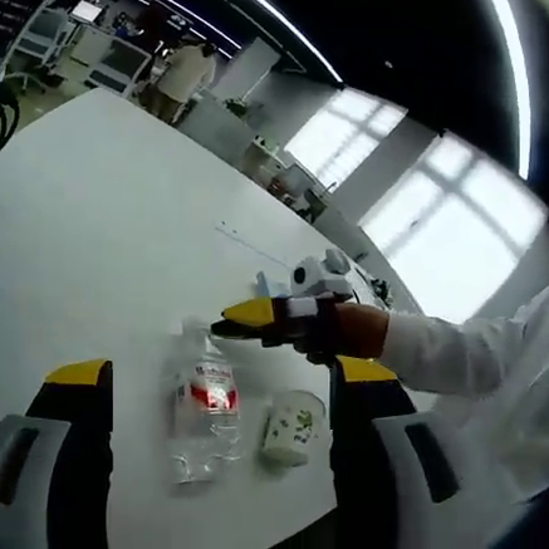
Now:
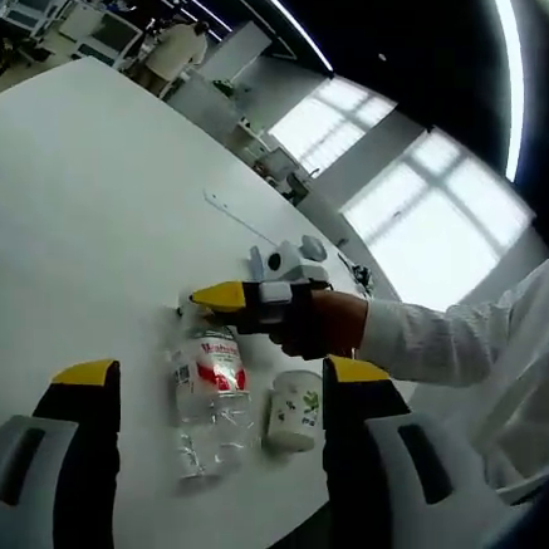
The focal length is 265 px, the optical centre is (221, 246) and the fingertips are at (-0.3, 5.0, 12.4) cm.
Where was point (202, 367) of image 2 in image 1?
[195, 387]
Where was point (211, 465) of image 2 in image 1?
[201, 473]
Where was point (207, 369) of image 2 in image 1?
[200, 390]
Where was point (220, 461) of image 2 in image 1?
[210, 470]
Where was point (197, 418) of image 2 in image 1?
[193, 432]
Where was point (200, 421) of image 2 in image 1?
[195, 434]
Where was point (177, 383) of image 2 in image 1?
[176, 401]
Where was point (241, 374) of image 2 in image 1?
[232, 394]
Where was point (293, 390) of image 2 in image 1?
[288, 409]
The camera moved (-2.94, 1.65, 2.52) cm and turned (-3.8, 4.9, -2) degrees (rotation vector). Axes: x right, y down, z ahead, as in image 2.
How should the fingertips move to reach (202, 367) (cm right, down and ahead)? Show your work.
In image 1: (195, 387)
Lens distortion: too large to triangulate
Estimated depth ≈ 18.5 cm
Right of the camera ≈ -1.4 cm
Down from the camera ≈ 9.2 cm
From the fingertips = (right, down, depth) - fingertips = (-1.4, 9.2, 18.5) - (-0.3, 5.0, 12.4) = (-1.1, 4.2, 6.1) cm
Between the fingers? no
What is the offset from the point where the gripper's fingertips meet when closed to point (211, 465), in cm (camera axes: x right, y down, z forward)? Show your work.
In image 1: (201, 473)
Lens distortion: too large to triangulate
Estimated depth ≈ 14.6 cm
Right of the camera ≈ -0.8 cm
Down from the camera ≈ 16.2 cm
From the fingertips = (right, down, depth) - fingertips = (-0.8, 16.2, 14.6) - (-0.3, 5.0, 12.4) = (-0.5, 11.2, 2.2) cm
Between the fingers? no
